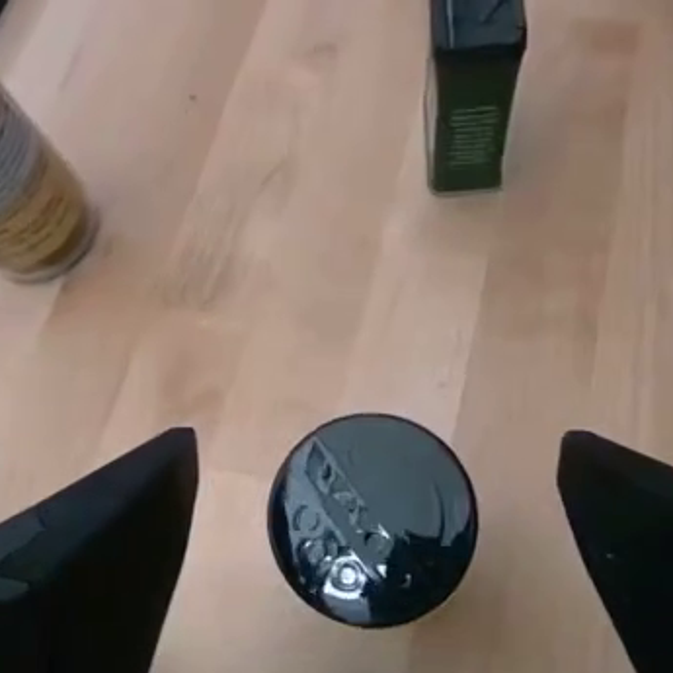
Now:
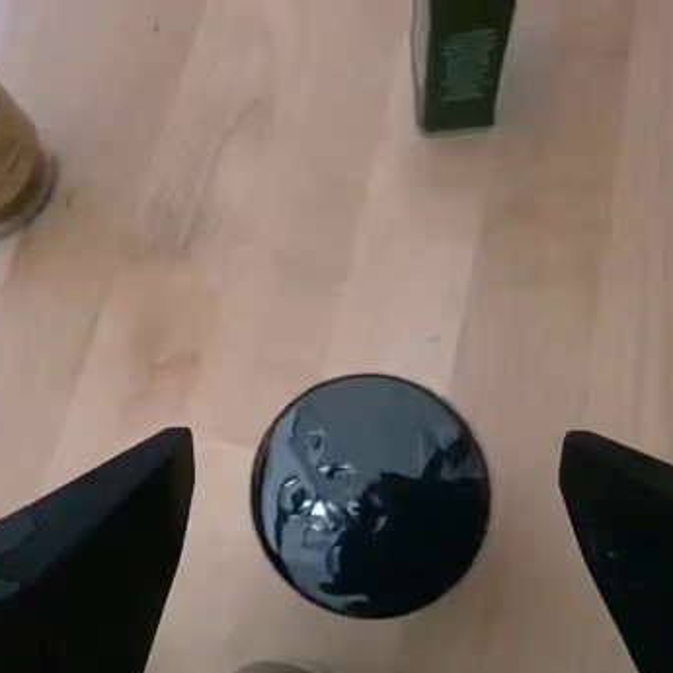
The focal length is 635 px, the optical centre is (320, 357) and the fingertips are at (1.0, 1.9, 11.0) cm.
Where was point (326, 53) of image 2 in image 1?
[346, 120]
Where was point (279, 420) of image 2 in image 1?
[294, 453]
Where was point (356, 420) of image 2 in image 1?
[364, 457]
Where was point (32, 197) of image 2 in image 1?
[75, 246]
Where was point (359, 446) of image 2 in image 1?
[365, 480]
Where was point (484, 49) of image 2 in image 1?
[487, 122]
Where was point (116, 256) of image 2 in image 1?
[149, 300]
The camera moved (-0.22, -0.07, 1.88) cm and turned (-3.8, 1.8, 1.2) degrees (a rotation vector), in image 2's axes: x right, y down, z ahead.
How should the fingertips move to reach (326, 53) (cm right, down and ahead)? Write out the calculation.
Match in image 1: (346, 120)
Lens distortion: small
Without the rotation = (346, 120) rotated by (3.8, -1.8, -1.2) degrees = (321, 71)
Disparity in y = 71 - 53 = 18 px
Pixels from centre = 71 - 357 = -286 px
Depth = (focal length * move down - pixels from centre * move ahead) / disparity = (635 * (-0.07) - (-286) * 1.88) / 18 = (-44.45 - (-537.68)) / 18 = 493.23 / 18 = 27.4 cm
Right of the camera = (x - centre x) * depth / focal length = (326 - 320) * 27.4 / 635 = 0.3 cm
Down from the camera = (y - centre y) * depth / focal length = (53 - 357) * 27.4 / 635 = -13.1 cm
From the fingertips = (right, down, depth) - fingertips = (0.3, -13.1, 27.4) - (1.0, 1.9, 11.0) = (-0.7, -15.0, 16.4) cm
Would closing now pinch that exact spot? no
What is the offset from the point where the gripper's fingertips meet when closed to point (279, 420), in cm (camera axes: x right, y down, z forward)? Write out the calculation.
Match in image 1: (294, 453)
Lens distortion: small
Without the rotation = (294, 453) rotated by (3.8, -1.8, -1.2) degrees = (276, 411)
Disparity in y = 411 - 420 = -9 px, too small to triangulate
Depth: about 11.9 cm
Right of the camera = (x - centre x) * depth / focal length = (279 - 320) * 11.9 / 635 = -0.8 cm
Down from the camera = (y - centre y) * depth / focal length = (420 - 357) * 11.9 / 635 = 1.2 cm
From the fingertips = (right, down, depth) - fingertips = (-0.8, 1.2, 11.9) - (1.0, 1.9, 11.0) = (-1.8, -0.7, 0.9) cm
Would closing now pinch that exact spot? maybe
